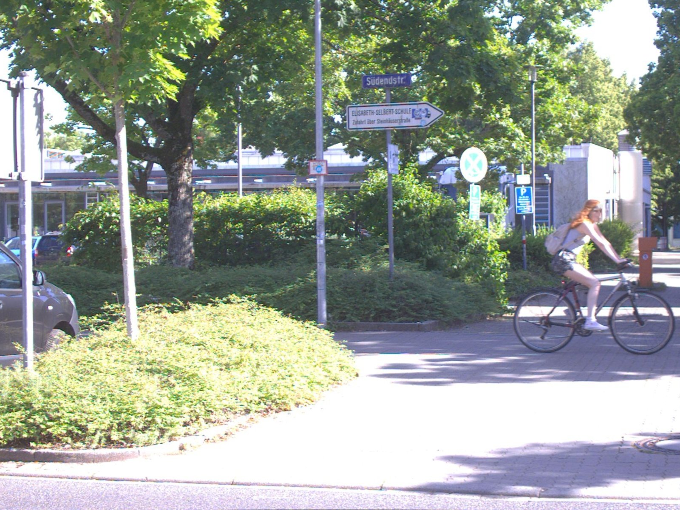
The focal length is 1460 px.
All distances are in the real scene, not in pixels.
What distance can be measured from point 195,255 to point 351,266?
246cm

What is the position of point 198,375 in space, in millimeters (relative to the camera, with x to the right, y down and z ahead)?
(-1126, 953, 11570)

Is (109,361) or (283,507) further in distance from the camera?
(109,361)

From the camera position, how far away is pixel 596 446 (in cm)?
1077

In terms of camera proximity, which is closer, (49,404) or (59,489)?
(59,489)

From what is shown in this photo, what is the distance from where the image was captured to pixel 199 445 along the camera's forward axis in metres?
10.7

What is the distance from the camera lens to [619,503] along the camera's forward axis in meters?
8.89

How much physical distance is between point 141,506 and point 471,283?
1418 centimetres

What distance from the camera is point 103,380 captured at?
1111 cm

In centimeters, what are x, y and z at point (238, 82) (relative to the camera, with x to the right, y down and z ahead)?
(-143, -240, 2036)

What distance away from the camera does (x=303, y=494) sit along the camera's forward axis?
9360 millimetres

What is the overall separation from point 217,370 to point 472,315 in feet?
32.7

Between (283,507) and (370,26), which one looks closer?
(283,507)

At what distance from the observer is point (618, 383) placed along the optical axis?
1402 centimetres

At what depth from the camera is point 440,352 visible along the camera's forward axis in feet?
54.8

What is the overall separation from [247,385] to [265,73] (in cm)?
930

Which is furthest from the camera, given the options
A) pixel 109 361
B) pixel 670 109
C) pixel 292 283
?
pixel 670 109

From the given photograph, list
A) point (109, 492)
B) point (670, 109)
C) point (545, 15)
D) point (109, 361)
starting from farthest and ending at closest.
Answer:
point (670, 109)
point (545, 15)
point (109, 361)
point (109, 492)

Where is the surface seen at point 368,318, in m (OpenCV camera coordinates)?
(0.38, 0.83, 19.34)

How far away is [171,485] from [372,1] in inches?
502

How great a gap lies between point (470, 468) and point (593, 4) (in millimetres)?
28337

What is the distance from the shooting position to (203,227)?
2222 centimetres

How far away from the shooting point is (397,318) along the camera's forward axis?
1941 centimetres
